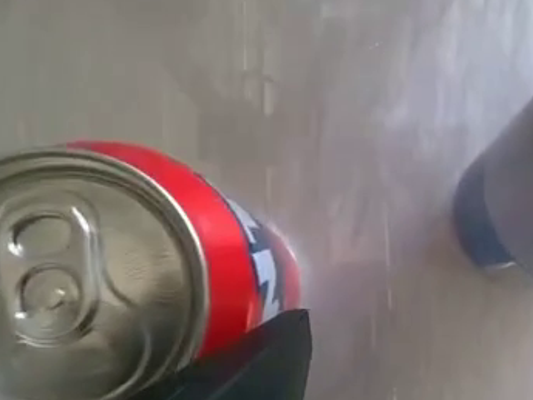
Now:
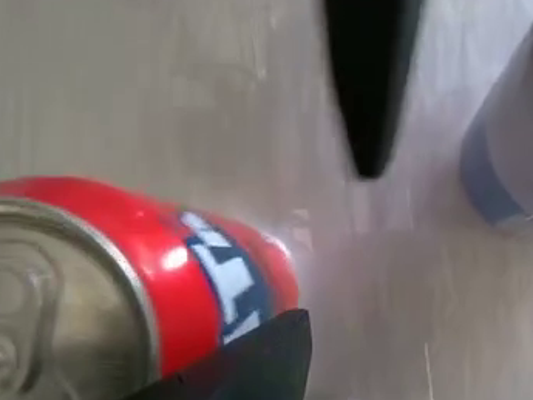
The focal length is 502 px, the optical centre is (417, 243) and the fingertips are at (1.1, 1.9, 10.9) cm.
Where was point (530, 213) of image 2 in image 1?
[515, 259]
